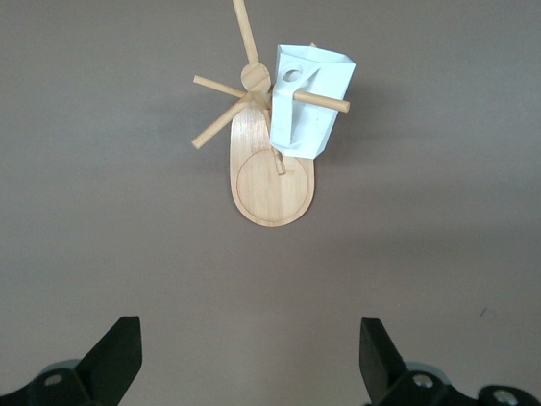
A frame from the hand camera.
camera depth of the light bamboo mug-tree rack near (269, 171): 24.1 in
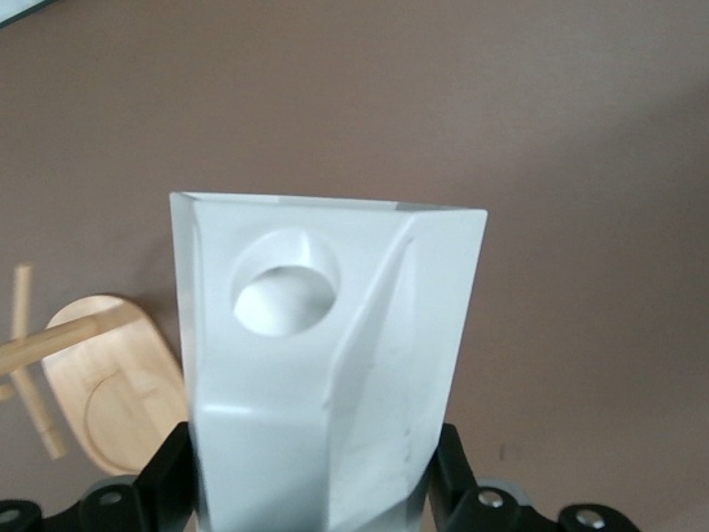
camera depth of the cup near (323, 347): 4.3 in
